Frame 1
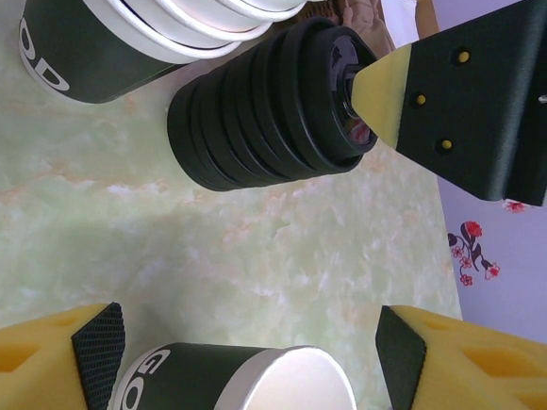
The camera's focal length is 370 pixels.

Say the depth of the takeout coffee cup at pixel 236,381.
149 mm
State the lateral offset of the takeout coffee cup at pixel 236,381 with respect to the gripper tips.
left: 5 mm
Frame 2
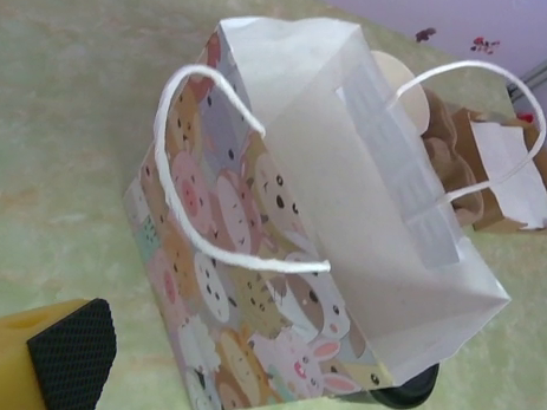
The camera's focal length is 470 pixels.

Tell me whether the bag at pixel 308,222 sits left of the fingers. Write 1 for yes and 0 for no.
1
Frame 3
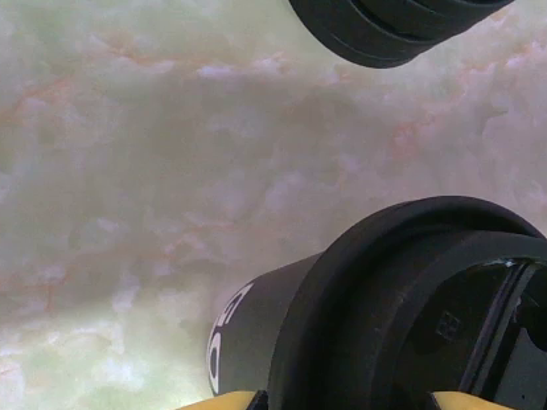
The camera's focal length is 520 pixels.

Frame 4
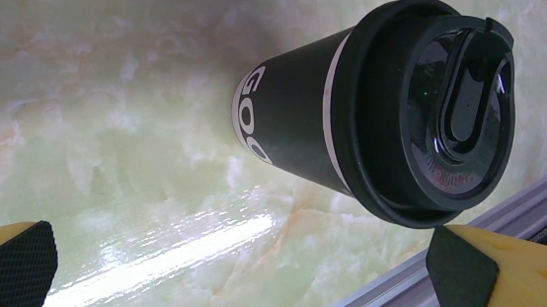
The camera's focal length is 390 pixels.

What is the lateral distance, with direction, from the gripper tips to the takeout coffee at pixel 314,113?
right: 28 mm
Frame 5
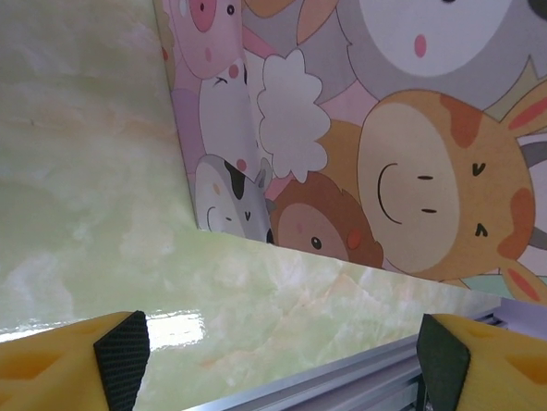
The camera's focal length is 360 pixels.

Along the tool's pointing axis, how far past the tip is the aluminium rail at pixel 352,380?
140 mm
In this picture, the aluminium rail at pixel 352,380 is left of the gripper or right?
right
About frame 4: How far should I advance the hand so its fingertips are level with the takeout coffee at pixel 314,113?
58 mm
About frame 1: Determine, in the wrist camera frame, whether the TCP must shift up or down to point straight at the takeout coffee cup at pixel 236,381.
down
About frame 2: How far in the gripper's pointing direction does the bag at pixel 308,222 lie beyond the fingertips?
114 mm
